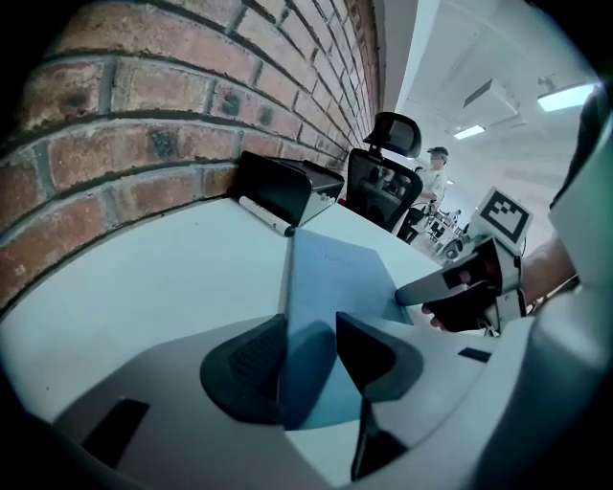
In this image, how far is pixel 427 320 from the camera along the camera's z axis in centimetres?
16.1

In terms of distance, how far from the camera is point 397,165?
566 millimetres

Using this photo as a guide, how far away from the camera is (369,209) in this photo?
2.739ft

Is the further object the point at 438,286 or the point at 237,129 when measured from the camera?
the point at 237,129

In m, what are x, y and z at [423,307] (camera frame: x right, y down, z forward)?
(0.148, 0.085, 0.150)

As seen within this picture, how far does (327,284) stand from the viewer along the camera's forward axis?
0.435 ft

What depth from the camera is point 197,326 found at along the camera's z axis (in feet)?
0.262

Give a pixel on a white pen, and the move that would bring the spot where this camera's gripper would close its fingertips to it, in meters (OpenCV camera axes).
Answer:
[264, 214], offset (-0.075, -0.095, 0.104)

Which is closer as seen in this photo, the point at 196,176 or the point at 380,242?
the point at 196,176

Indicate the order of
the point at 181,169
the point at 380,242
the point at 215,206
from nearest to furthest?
the point at 181,169, the point at 215,206, the point at 380,242

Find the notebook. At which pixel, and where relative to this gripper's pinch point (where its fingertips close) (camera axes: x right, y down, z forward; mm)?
(334, 273), offset (18, -22, 34)

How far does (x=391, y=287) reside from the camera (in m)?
0.157

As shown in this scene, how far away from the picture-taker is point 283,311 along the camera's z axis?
0.380ft

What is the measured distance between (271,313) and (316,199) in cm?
18.1

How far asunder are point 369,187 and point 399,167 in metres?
0.224

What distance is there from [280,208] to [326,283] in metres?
0.139

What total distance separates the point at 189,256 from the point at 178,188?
10.5 cm

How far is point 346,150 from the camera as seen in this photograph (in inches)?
29.73

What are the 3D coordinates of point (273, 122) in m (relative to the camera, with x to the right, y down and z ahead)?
(-0.067, -0.228, 0.224)
